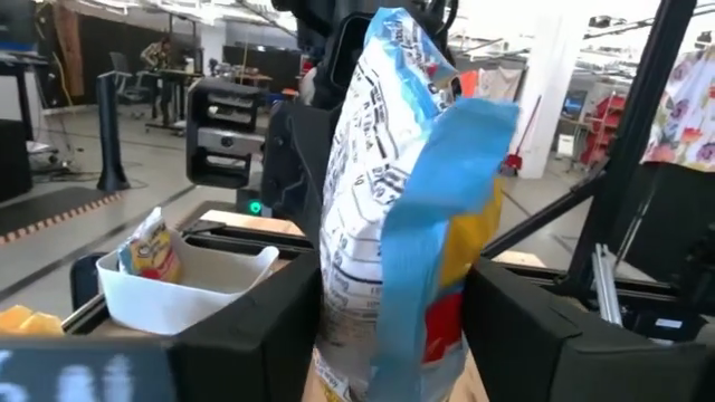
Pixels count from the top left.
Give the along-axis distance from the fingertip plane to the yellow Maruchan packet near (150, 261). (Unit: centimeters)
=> Roughly 29.2 cm ahead of the tips.
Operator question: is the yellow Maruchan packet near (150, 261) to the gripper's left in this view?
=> yep
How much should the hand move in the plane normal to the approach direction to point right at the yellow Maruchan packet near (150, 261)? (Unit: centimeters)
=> It's 26.8 cm to the left and 16.1 cm down.
